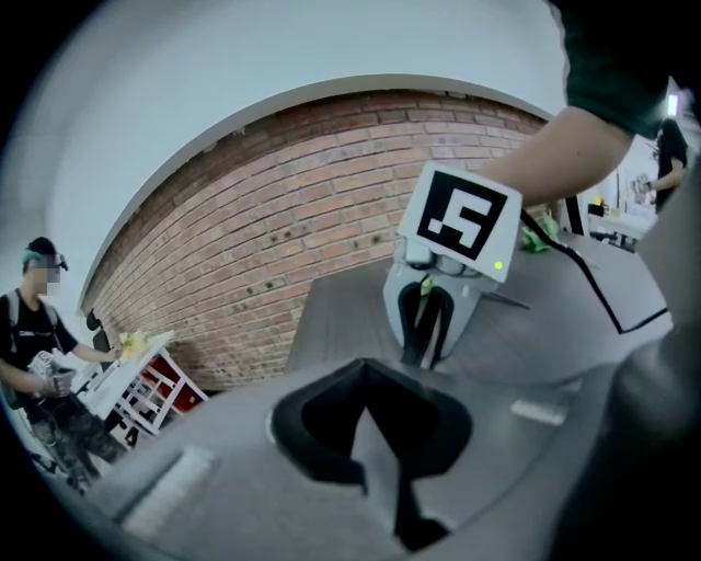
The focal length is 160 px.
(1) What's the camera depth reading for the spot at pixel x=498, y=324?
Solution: 239 millimetres.
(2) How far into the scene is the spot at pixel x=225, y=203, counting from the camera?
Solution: 533 millimetres.
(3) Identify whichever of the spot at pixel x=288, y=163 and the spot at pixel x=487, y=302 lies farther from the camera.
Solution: The spot at pixel x=288, y=163.
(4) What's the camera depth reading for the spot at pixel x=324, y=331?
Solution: 368 millimetres.
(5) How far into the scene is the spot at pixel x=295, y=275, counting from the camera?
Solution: 681 millimetres.
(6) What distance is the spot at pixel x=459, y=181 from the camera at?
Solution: 94 millimetres.
